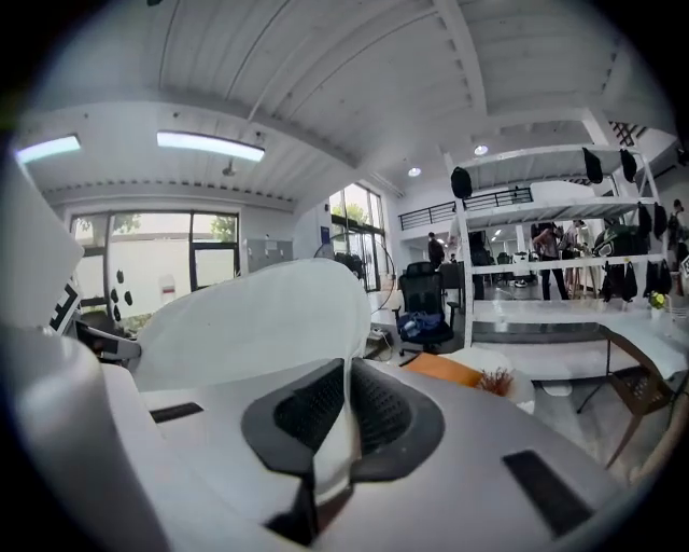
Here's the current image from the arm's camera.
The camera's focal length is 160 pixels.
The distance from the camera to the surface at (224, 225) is 3.04 m.
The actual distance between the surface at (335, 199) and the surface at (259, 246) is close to 3.50 m.
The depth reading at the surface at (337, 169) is 2.78 m.
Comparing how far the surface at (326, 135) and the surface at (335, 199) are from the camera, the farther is the surface at (335, 199).
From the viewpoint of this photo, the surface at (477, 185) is 1.39 m away.
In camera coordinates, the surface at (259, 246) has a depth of 2.91 m.
